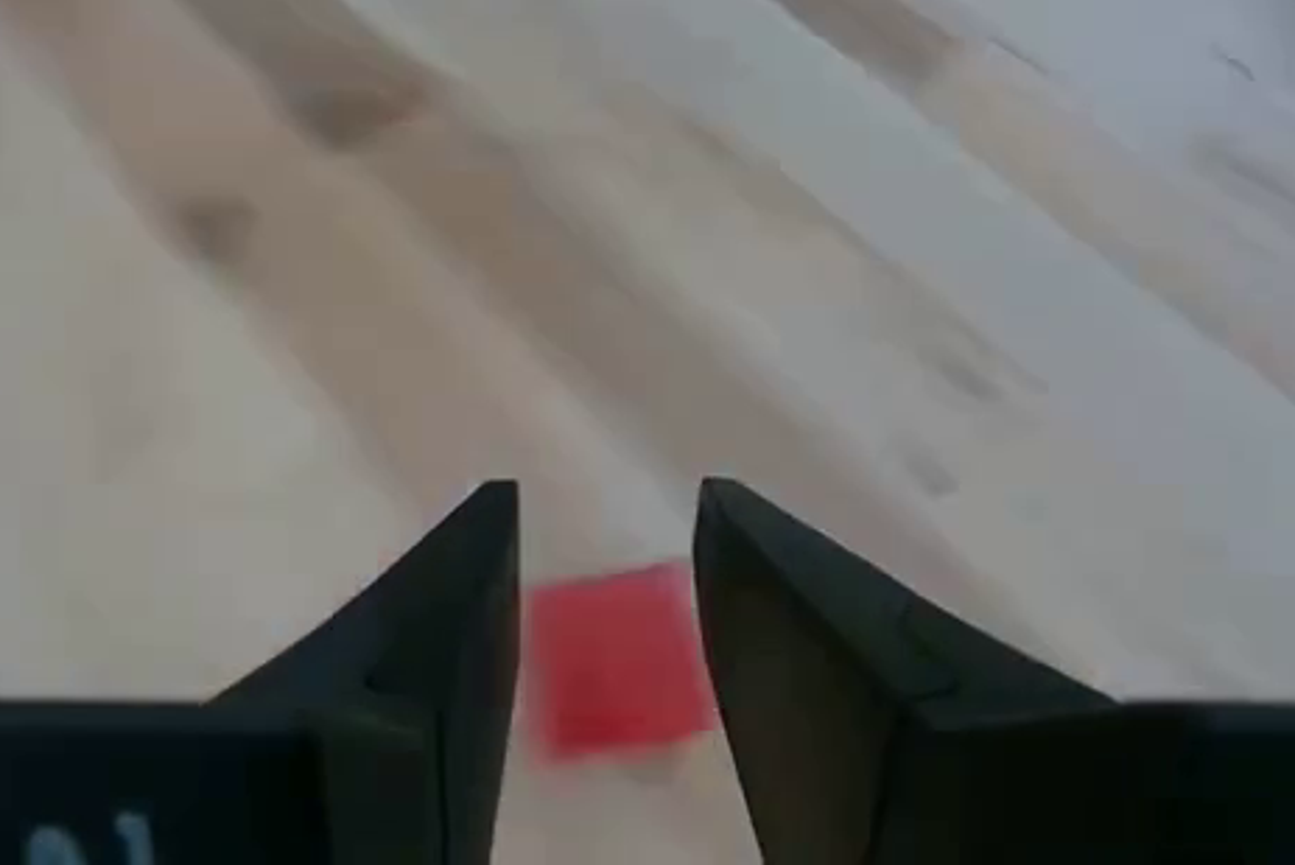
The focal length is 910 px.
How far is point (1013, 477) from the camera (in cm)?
19.8
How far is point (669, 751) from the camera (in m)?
0.17
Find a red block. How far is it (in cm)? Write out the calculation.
Pixel: (613, 656)
Opposite edges: (596, 577), (627, 753)
Size in the image = √((627 - 596)² + (753 - 577)²) = 179 px
Actual size ≈ 3.4 cm
Depth = focal length · actual size / size in the image = 910 · 3.4 / 179 = 17.3 cm
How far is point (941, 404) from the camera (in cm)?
20.5
